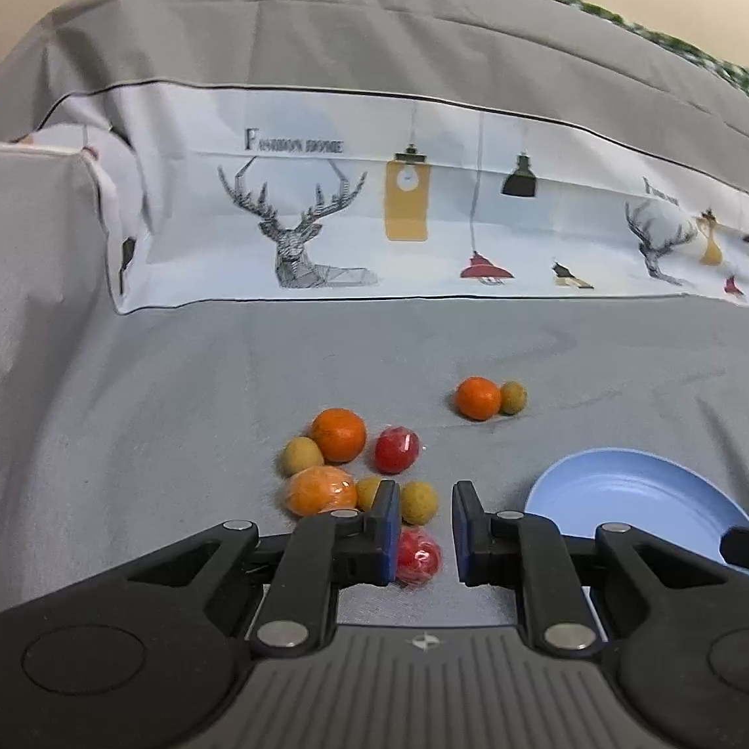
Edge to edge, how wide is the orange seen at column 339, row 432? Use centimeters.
The width across the orange seen at column 339, row 432 works out to 3.4 cm.
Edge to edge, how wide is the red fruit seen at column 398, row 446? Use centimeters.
The width across the red fruit seen at column 398, row 446 works out to 3.1 cm.
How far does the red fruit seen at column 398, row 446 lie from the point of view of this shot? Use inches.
From the lens, the red fruit seen at column 398, row 446 is about 12.8 in away.
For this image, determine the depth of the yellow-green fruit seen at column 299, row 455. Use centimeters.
The yellow-green fruit seen at column 299, row 455 lies at roughly 30.1 cm from the camera.
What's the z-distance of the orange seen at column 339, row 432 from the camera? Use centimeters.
The orange seen at column 339, row 432 is at a depth of 32.0 cm.
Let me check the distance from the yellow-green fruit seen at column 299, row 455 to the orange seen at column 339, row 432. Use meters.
The straight-line distance between the yellow-green fruit seen at column 299, row 455 and the orange seen at column 339, row 432 is 0.032 m.
